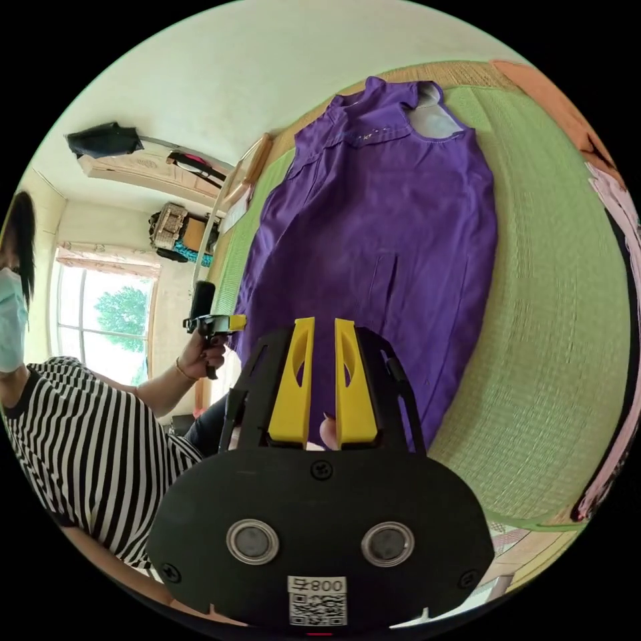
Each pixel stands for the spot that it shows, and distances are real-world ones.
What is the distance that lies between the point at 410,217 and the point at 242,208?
78.7 centimetres

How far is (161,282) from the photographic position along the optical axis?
2.175m

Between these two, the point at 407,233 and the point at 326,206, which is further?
the point at 326,206

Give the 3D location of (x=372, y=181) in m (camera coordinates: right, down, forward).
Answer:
(0.080, -0.235, 0.248)

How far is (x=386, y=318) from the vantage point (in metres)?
0.220

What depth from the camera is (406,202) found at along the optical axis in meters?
0.208

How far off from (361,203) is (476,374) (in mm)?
283

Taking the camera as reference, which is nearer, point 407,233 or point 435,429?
point 435,429

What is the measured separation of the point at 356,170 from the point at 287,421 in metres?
0.381

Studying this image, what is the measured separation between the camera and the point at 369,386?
0.249ft

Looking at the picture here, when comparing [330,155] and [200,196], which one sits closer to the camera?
[330,155]

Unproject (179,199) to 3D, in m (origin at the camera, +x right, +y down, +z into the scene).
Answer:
(-1.563, -1.370, 1.403)

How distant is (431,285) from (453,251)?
0.153ft

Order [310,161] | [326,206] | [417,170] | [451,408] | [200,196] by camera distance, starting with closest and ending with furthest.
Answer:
[451,408]
[417,170]
[326,206]
[310,161]
[200,196]

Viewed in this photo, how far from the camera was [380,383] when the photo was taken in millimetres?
76

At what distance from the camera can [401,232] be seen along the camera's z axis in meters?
0.213

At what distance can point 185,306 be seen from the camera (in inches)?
100.67

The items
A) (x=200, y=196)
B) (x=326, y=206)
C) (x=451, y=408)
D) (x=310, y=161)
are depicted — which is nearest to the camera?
(x=451, y=408)

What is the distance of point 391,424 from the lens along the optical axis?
61 mm

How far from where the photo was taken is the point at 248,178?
63.1 centimetres

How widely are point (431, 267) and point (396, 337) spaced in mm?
90

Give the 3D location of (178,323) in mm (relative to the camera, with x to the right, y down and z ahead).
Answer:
(-2357, -28, 2521)

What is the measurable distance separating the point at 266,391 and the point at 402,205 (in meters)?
0.270
